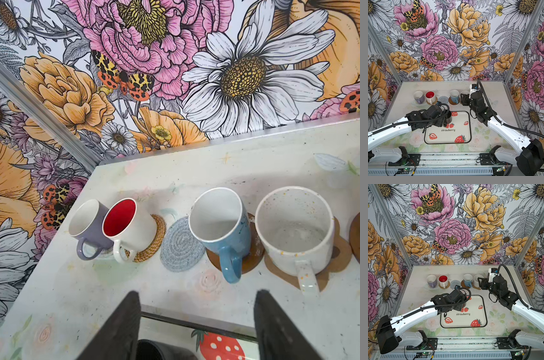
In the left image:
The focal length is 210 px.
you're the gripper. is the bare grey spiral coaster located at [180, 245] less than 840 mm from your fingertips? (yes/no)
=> Yes.
